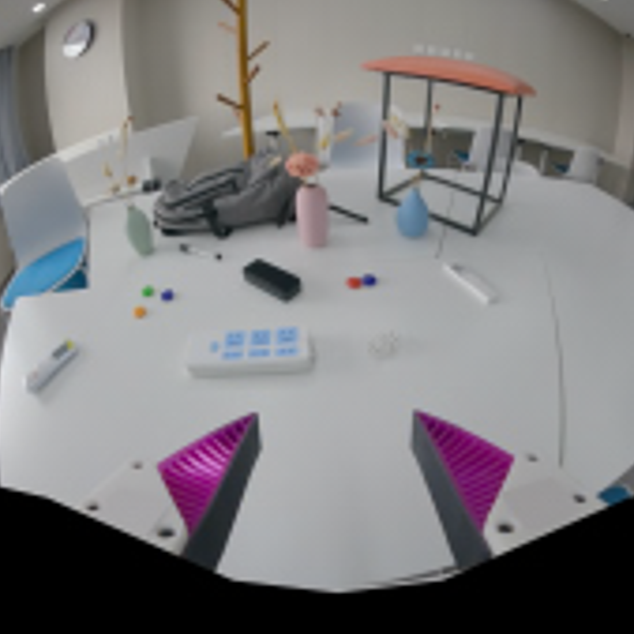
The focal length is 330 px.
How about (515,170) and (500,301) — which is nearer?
(500,301)

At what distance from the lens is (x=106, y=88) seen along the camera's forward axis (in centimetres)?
174.8

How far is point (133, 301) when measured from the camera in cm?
68.8

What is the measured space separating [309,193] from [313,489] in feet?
1.97

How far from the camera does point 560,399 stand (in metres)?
0.44

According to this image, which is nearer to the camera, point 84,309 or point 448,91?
point 84,309

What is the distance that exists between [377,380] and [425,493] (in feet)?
0.66

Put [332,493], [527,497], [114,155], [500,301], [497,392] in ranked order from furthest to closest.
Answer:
[114,155]
[500,301]
[497,392]
[332,493]
[527,497]

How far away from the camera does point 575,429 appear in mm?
391

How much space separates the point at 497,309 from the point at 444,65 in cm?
59.3

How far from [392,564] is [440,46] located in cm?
325.9

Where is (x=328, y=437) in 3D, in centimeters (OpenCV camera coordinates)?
(1.4, 17.1, 44.6)

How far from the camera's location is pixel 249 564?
0.31m

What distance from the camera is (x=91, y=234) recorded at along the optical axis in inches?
38.51

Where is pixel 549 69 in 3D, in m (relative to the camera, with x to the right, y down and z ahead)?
(2.322, -2.475, 1.885)

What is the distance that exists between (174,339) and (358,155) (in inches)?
59.26

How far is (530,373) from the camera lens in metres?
0.49

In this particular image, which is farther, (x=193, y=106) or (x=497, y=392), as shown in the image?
(x=193, y=106)

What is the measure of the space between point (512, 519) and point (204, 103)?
316.7cm

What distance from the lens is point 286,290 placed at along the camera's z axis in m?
0.65

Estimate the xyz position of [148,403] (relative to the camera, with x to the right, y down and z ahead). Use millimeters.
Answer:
(-286, 149, 489)

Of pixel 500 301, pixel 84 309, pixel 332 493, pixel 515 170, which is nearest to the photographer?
pixel 332 493

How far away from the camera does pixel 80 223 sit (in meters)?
1.11
